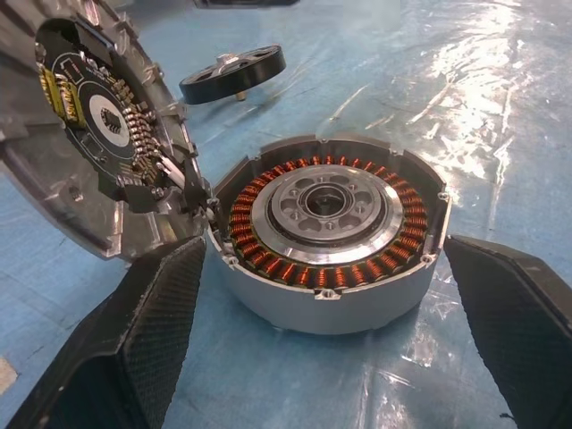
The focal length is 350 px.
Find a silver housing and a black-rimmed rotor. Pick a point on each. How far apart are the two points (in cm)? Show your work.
Silver housing: pixel (329, 234), depth ≈ 12.1 cm
Black-rimmed rotor: pixel (233, 74), depth ≈ 23.0 cm
Difference in the image plane ≈ 11.1 cm
Depth difference = 23.0 − 12.1 = 10.9 cm
Total distance = √(difference in the image plane² + depth difference²) = √(11.1² + 10.9²) = 15.6 cm
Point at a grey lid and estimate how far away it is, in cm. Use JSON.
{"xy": [85, 133], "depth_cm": 9.6}
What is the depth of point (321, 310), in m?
0.102
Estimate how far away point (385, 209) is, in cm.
12.8
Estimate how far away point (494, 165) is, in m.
0.184
